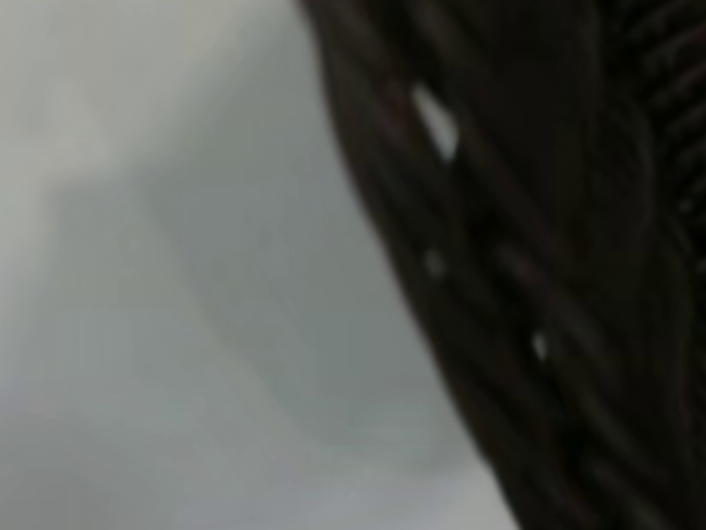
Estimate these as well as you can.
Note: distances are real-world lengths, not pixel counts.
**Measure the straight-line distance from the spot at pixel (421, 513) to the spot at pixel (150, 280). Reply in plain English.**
Estimated: 0.065 metres.

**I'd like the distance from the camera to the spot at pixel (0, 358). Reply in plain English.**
Its depth is about 0.198 metres.

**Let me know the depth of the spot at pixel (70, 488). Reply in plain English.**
Roughly 0.205 metres from the viewpoint.

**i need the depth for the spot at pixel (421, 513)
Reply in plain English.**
Around 0.212 metres.

